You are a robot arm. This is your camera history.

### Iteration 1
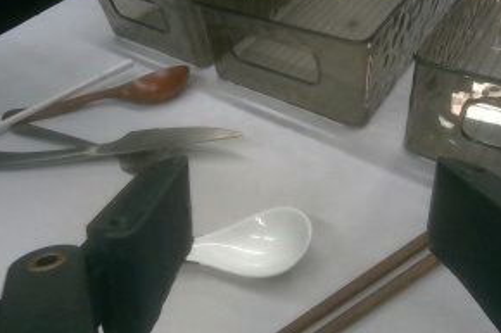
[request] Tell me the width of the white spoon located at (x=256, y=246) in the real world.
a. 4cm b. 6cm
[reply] a
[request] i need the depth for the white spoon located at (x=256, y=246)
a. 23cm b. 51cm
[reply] a
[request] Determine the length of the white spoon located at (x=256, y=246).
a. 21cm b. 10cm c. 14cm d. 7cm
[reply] d

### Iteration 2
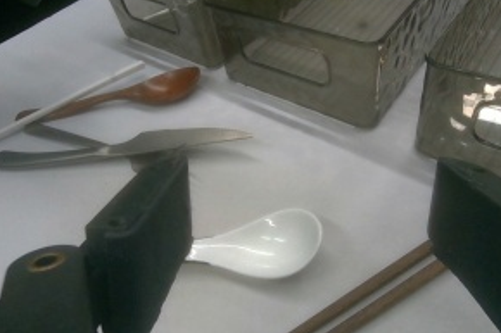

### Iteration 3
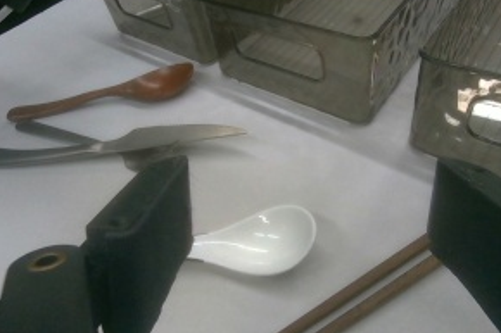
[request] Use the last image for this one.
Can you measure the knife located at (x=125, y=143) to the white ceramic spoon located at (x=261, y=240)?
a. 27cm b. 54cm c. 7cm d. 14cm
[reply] d
